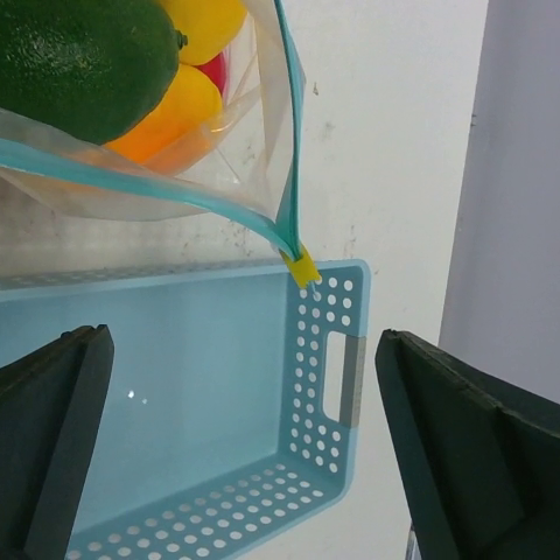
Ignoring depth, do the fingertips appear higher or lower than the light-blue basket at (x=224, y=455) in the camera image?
higher

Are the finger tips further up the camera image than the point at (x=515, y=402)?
yes

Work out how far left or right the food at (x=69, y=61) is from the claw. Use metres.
left by 0.055 metres

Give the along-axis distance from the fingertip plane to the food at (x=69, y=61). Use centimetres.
7.2 centimetres

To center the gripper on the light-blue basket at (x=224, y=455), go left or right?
left

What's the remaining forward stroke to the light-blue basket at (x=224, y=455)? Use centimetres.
8.5 centimetres

